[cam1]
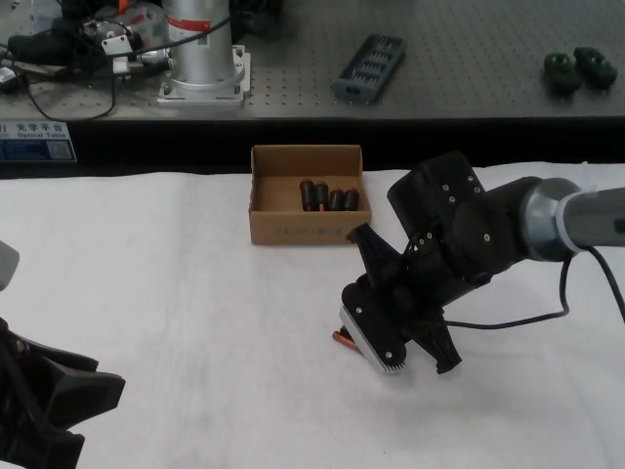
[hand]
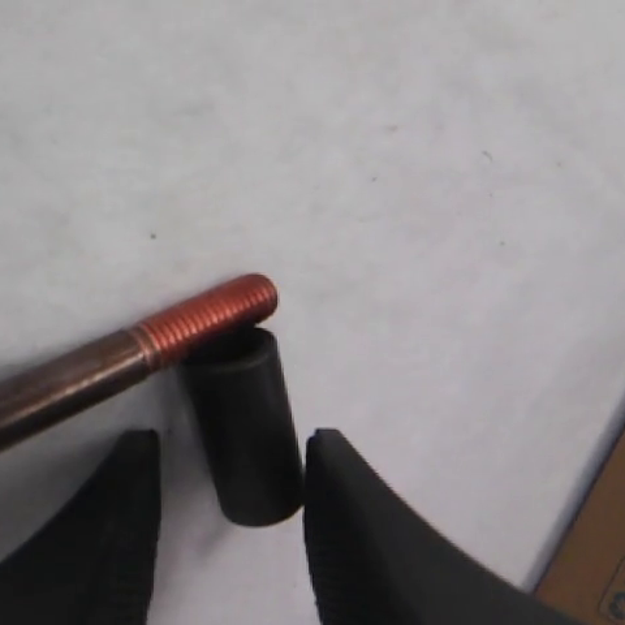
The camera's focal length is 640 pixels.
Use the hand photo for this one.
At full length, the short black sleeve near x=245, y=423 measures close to 37 millimetres.
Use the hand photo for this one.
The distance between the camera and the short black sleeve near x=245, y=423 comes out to 115 millimetres.
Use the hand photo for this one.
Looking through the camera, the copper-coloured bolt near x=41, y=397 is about 101 millimetres away.
